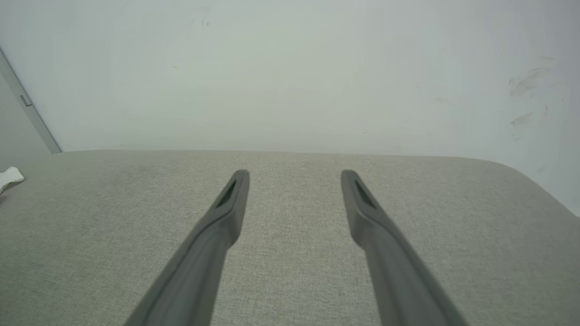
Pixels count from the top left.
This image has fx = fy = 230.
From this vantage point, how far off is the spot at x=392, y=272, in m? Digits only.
0.063

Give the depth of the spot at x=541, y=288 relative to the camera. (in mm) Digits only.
213

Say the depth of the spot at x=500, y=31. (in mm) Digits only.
456

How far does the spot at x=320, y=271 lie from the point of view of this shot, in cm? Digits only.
23.8

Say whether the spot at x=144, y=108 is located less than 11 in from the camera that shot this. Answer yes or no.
no

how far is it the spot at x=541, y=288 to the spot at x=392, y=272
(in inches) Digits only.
11.3

